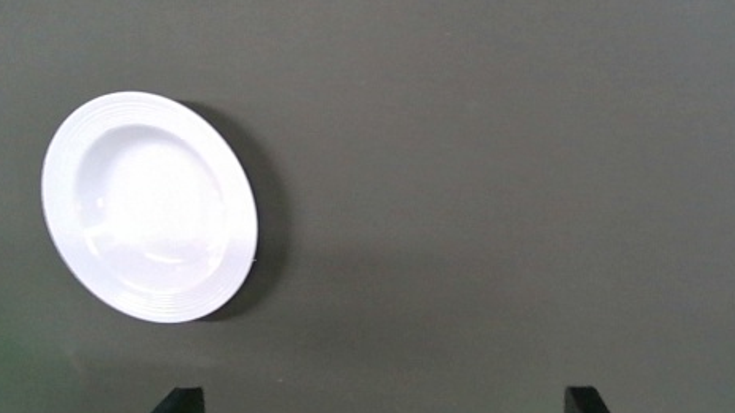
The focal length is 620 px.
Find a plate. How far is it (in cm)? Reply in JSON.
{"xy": [149, 212], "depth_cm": 58.9}
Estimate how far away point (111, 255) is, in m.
0.595
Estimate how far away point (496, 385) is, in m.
0.566
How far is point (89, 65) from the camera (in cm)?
57.5
